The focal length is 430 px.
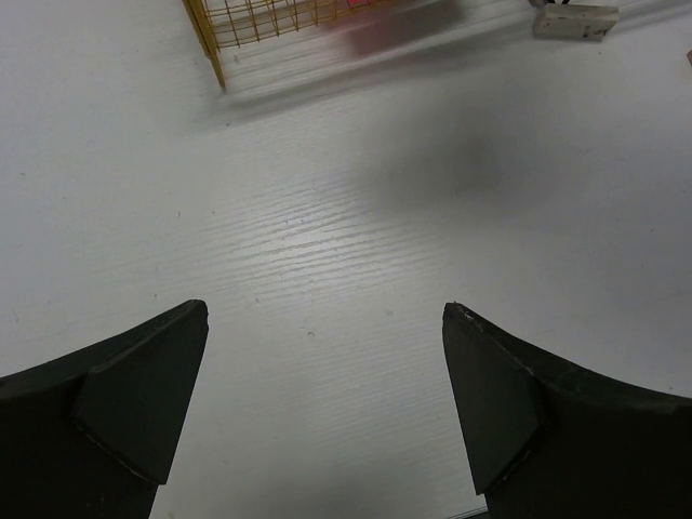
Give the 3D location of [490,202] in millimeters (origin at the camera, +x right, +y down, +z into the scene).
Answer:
(109, -43, 301)

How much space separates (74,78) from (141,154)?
0.083 metres

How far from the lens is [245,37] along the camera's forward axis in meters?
0.322

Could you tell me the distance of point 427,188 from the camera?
0.303 metres

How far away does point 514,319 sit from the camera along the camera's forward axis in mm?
287

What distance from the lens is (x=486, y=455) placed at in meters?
0.105

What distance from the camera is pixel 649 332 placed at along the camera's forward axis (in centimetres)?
28.6

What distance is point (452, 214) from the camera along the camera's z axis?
0.299m

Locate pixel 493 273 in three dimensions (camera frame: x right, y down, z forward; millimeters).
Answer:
(107, 6, 292)

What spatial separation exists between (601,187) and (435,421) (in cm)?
20.5

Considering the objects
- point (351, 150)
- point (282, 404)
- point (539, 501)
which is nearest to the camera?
point (539, 501)

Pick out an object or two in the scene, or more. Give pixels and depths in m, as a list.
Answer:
- white table (324, 216): 0.298 m

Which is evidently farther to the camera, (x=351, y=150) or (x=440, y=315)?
(x=351, y=150)

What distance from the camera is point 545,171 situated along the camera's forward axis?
0.306m

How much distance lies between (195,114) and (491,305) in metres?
0.253

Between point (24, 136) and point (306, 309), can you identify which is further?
point (24, 136)

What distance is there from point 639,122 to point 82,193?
411mm

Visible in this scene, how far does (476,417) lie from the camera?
112 millimetres
